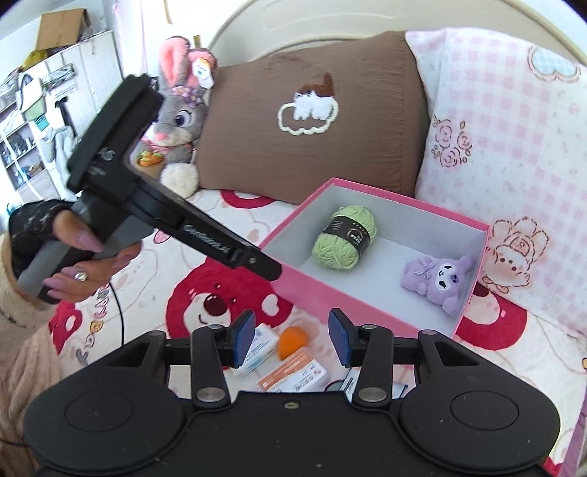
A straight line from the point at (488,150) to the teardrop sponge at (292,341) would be 37.9cm long.
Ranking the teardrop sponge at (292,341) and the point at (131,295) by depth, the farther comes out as the point at (131,295).
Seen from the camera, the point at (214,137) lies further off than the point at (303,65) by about 21.2cm.
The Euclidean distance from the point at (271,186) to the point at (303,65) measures 27.9cm.
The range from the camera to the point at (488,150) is 27.4cm.
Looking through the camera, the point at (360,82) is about 36.6cm away.
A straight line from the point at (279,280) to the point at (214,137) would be 47.8cm long.
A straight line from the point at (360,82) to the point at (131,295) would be 60.0cm long.
